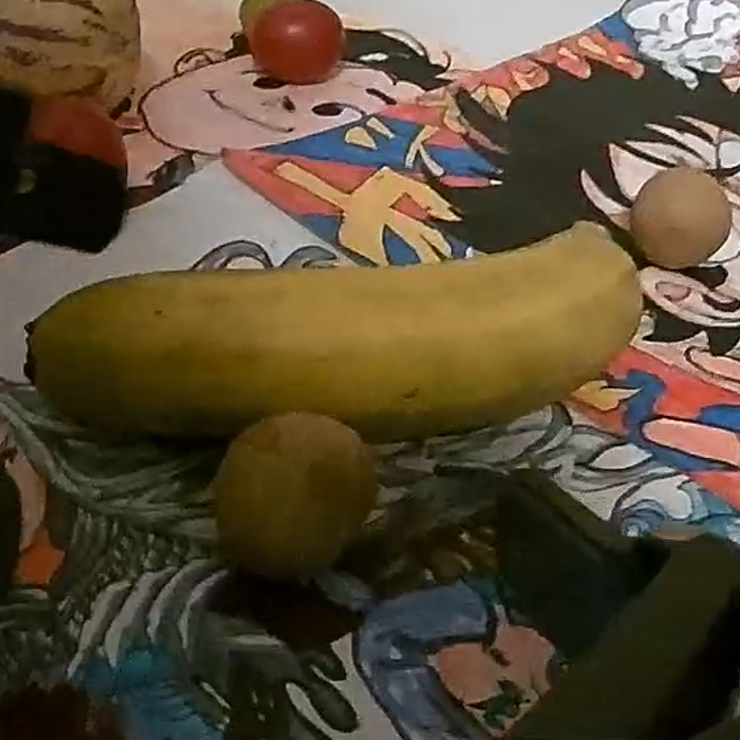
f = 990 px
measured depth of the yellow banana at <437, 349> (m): 0.171
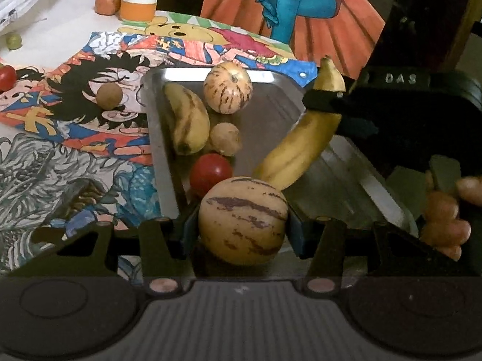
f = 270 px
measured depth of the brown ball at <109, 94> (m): 0.232
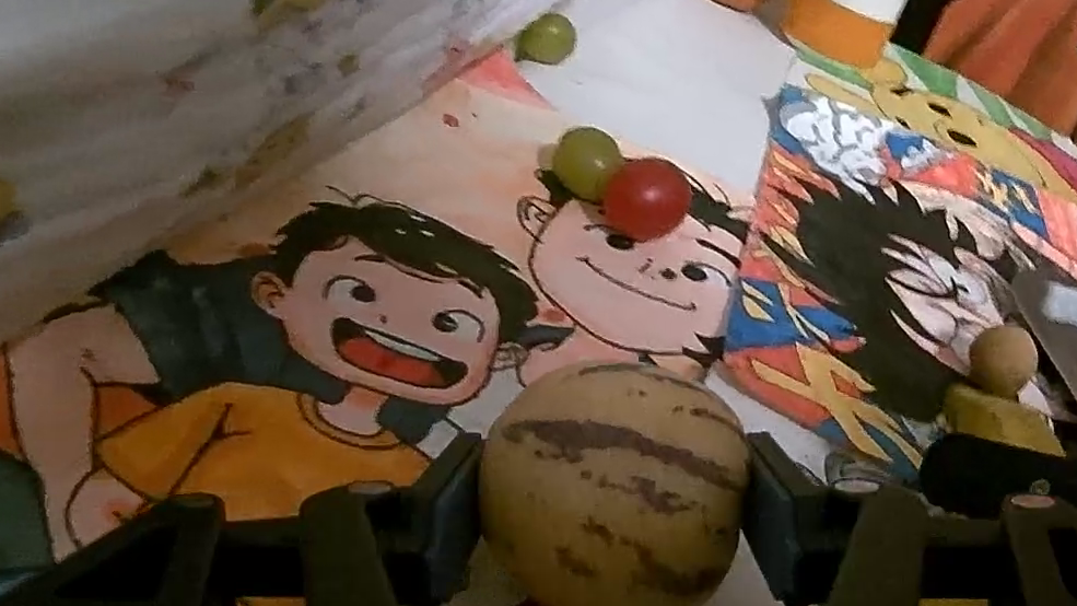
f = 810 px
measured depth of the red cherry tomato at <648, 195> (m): 0.270
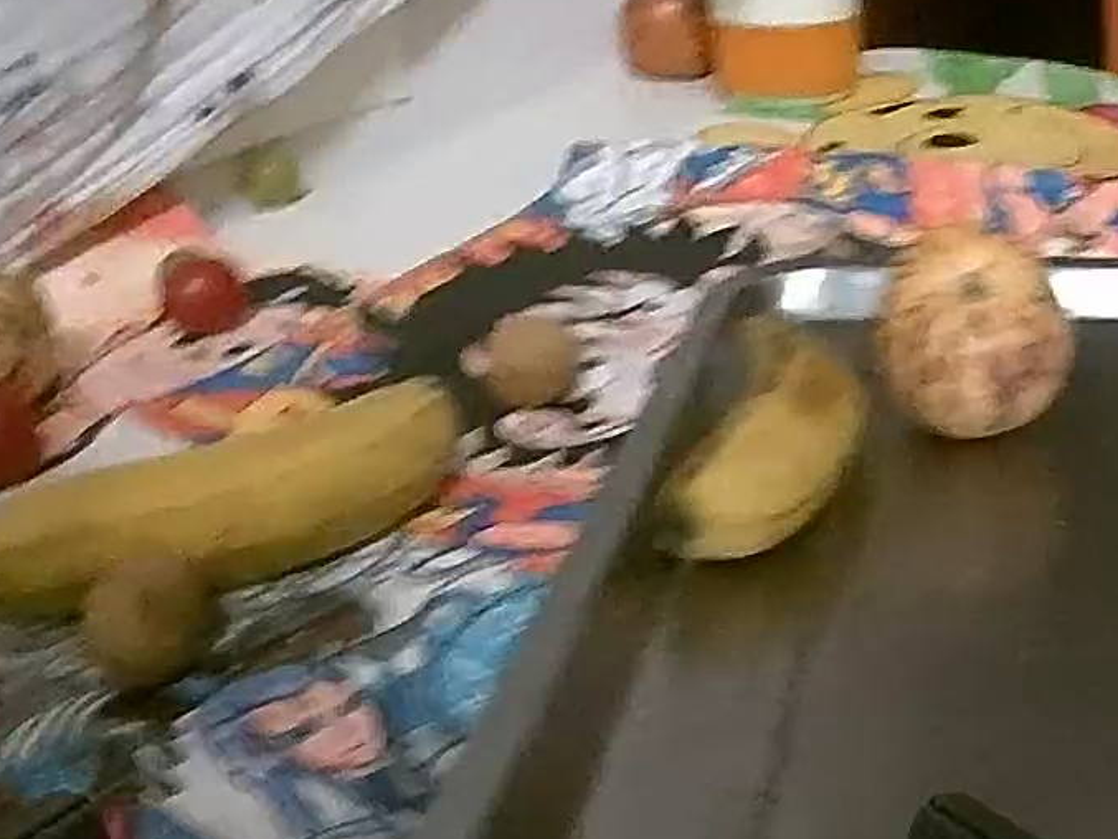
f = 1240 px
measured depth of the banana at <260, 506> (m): 0.273
